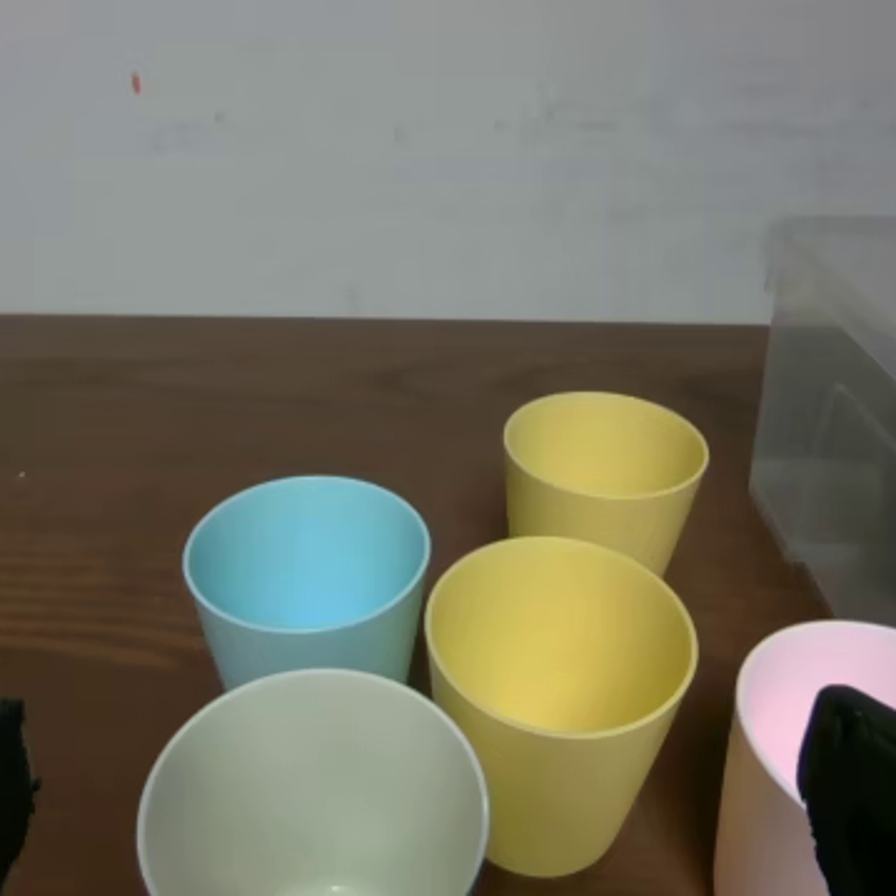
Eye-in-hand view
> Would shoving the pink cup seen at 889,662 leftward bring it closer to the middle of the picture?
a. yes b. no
a
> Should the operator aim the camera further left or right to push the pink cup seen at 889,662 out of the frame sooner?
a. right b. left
b
